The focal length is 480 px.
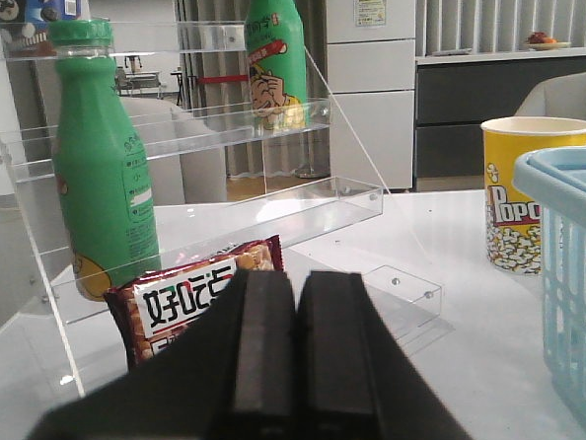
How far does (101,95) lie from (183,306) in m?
0.162

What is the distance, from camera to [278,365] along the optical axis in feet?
0.266

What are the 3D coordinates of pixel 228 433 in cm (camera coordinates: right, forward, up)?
(-0.9, 7.1, -3.0)

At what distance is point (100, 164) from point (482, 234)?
0.566 m

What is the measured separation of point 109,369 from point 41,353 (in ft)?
0.281

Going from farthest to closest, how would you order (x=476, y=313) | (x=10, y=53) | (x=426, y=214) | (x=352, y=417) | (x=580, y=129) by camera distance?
(x=426, y=214)
(x=580, y=129)
(x=476, y=313)
(x=10, y=53)
(x=352, y=417)

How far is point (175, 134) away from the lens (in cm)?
46.2

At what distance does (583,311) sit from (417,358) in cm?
16.0

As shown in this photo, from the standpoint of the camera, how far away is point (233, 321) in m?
0.091

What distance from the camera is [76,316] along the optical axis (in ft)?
1.185

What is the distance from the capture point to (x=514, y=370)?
42.7 cm

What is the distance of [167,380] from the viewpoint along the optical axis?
7.1cm

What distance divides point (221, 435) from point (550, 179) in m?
0.312

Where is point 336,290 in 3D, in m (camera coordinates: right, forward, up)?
(0.009, 0.104, -0.015)

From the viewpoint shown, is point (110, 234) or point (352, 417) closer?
point (352, 417)

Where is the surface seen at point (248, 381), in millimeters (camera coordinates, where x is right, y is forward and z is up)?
(-7, 76, -25)

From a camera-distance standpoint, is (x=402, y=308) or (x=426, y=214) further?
(x=426, y=214)

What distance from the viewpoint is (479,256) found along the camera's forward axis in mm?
648

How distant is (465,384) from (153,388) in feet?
1.313

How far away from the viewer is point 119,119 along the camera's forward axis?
1.165ft

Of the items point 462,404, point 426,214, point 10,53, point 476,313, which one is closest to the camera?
point 462,404

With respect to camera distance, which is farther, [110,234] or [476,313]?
[476,313]

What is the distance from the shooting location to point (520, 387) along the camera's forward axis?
406mm
